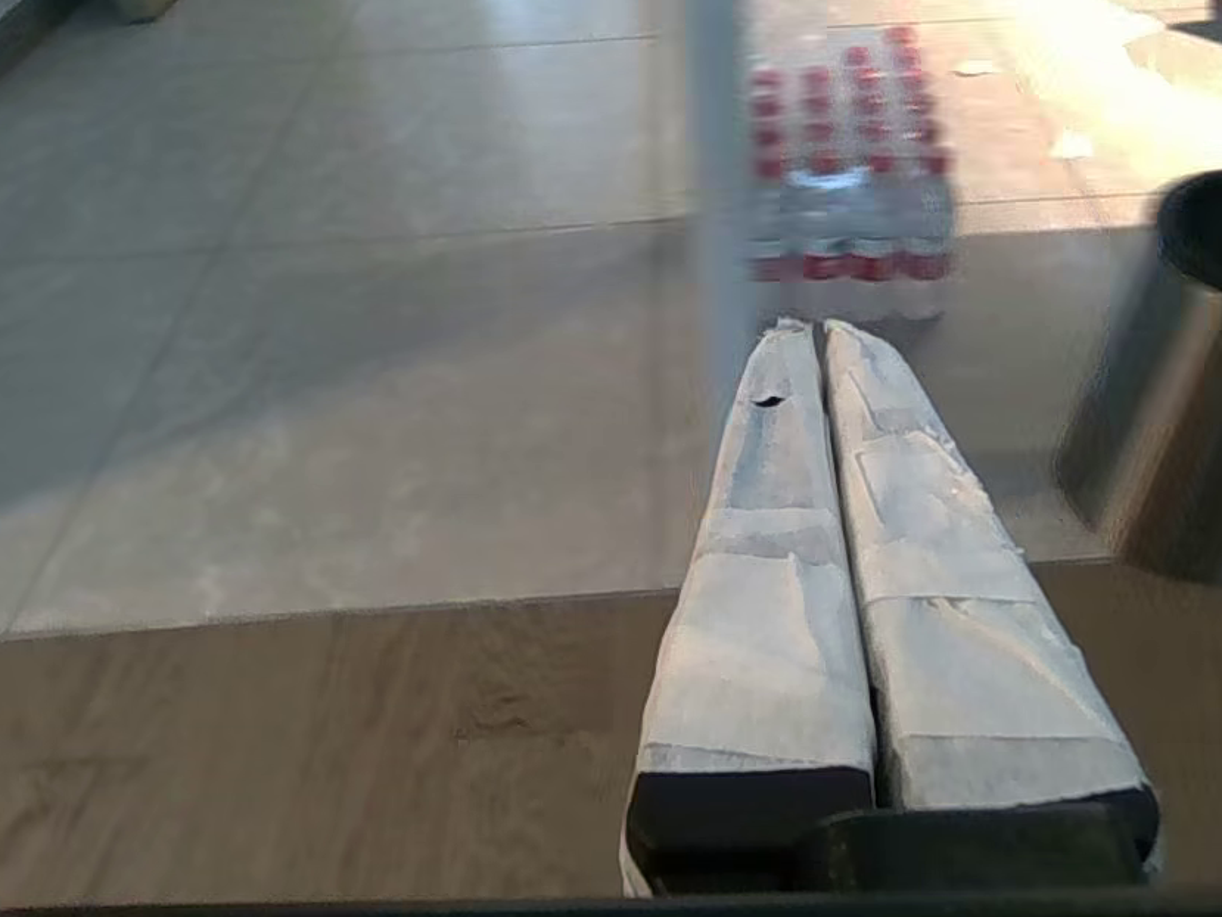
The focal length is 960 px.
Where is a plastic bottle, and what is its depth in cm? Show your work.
Pixel: (932, 199)
Edges: (918, 319), (939, 148)
Size in the image = sqrt((939 - 918)^2 + (319 - 148)^2) = 172 px
True size ≈ 21.0 cm
Distance from the camera = focal length * true size / size in the image = 960 * 21.0 / 172 = 117.2 cm
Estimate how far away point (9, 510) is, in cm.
102.0
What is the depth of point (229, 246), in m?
1.360
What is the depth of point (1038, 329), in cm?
117.2
